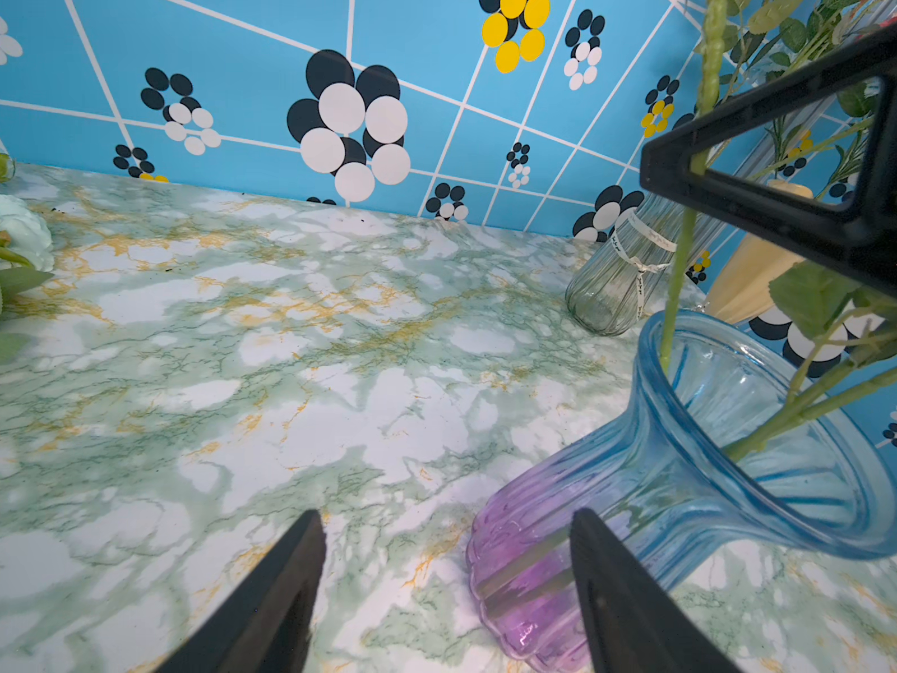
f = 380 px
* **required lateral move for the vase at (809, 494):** right
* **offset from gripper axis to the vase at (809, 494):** right by 0.150 m; down by 0.042 m
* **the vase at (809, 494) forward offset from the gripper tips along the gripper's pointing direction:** 0.043 m
